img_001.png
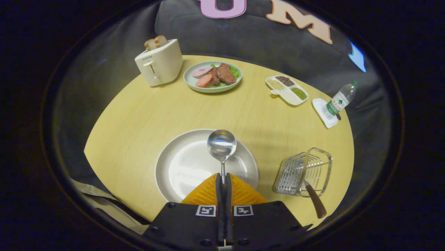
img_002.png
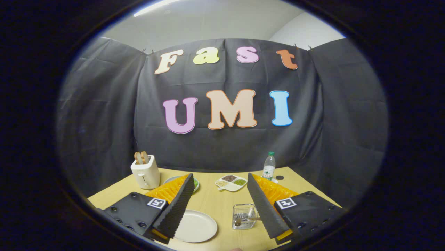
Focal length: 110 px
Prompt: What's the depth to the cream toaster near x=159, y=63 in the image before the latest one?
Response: Roughly 26.0 cm

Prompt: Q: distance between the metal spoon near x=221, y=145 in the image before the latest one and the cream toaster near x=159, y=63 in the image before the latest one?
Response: Roughly 35.5 cm

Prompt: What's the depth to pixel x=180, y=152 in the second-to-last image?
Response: Roughly 24.0 cm

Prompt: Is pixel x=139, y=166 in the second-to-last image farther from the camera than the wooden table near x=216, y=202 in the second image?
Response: Nope

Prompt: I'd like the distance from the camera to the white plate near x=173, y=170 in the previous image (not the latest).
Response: Roughly 22.0 cm

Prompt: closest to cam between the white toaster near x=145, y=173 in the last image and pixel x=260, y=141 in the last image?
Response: The white toaster near x=145, y=173 in the last image

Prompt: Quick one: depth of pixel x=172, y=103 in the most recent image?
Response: Roughly 78.9 cm

